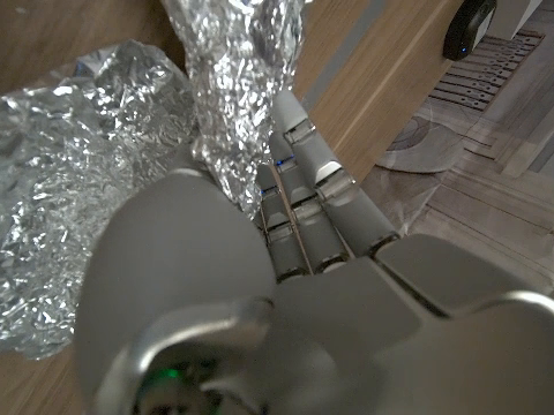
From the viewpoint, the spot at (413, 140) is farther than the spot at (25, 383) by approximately 0.286 m.
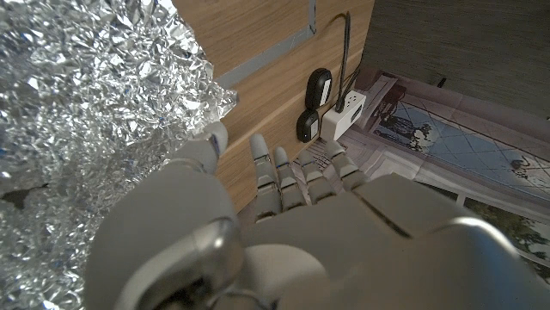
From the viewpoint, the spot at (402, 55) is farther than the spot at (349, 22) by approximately 1.117 m.
